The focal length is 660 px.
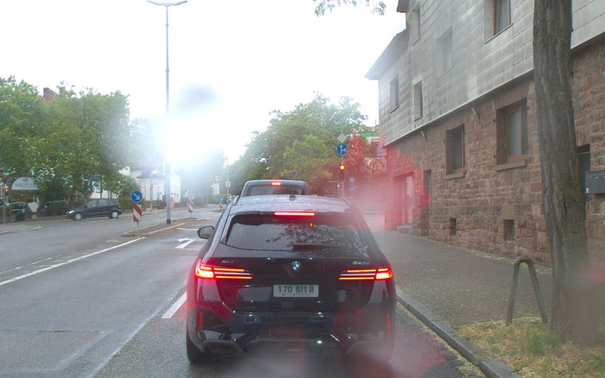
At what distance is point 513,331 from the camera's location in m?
6.67

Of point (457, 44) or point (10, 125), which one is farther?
point (10, 125)

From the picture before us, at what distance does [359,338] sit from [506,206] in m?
10.2

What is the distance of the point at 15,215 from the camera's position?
56.6m

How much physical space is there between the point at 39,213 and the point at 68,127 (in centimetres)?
731

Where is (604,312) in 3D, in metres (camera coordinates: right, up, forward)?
(2.60, -1.01, 5.72)

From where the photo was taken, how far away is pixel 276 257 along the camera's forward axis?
5271 millimetres

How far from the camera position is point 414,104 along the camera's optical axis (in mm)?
21635

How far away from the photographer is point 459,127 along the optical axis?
60.1 feet

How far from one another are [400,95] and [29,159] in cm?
3903

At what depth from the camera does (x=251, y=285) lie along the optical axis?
529 centimetres

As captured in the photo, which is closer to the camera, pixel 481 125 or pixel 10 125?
pixel 481 125

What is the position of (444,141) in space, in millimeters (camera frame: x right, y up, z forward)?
(4137, 1304, 19342)

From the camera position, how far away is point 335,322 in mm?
5221

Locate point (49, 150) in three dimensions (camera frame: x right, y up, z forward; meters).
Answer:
(-20.55, 3.00, 53.62)

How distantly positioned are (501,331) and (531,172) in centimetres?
726

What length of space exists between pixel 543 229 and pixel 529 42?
11.2ft

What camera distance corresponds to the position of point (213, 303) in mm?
5259

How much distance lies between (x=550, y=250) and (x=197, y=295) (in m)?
9.05

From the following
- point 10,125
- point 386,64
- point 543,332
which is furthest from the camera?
point 10,125

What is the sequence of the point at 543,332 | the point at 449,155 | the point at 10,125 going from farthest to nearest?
1. the point at 10,125
2. the point at 449,155
3. the point at 543,332

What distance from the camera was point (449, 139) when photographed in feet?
62.9

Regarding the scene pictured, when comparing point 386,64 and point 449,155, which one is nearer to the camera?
point 449,155
